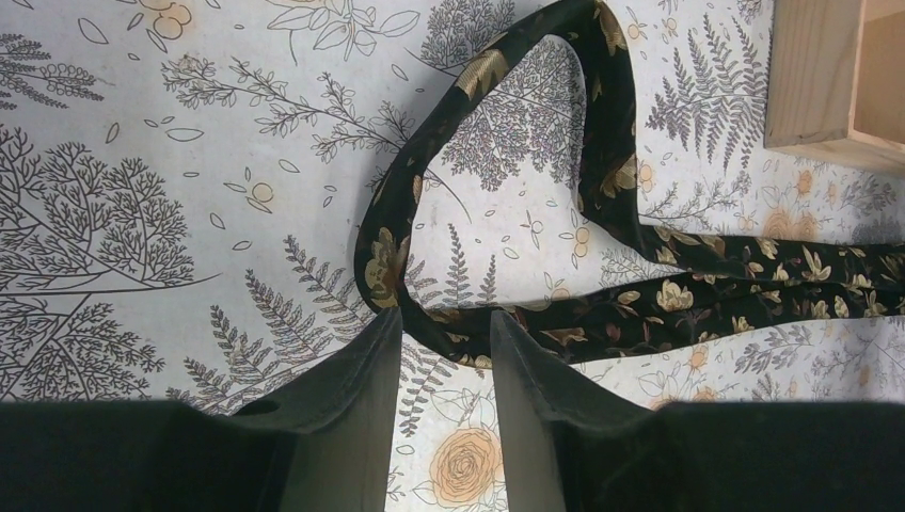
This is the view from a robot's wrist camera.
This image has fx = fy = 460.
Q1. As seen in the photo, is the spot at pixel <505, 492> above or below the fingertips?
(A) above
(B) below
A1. (B)

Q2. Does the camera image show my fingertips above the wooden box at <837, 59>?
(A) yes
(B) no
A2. (B)

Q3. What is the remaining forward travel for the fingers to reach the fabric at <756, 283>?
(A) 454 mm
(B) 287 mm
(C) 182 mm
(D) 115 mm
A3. (D)

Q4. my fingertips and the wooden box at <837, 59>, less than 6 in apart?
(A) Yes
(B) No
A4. (B)

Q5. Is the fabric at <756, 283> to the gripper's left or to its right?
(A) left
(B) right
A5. (B)

